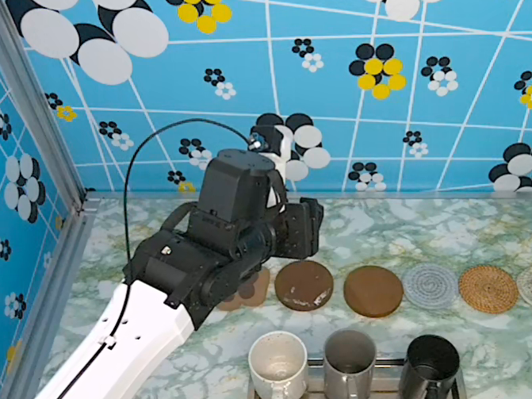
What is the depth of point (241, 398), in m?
0.94
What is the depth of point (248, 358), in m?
0.89
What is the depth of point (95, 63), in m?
1.02
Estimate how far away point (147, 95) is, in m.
1.09
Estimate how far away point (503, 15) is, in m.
0.97
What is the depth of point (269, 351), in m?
0.92
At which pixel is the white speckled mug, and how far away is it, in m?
(277, 360), 0.960 m
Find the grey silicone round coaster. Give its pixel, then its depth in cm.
(430, 285), 107.9 cm
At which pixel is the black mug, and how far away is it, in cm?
(431, 365), 93.7 cm
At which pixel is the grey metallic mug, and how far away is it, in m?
(350, 354), 0.892 m
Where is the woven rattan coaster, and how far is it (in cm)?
(488, 289), 107.1 cm
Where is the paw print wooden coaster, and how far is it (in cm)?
(251, 289), 107.1 cm
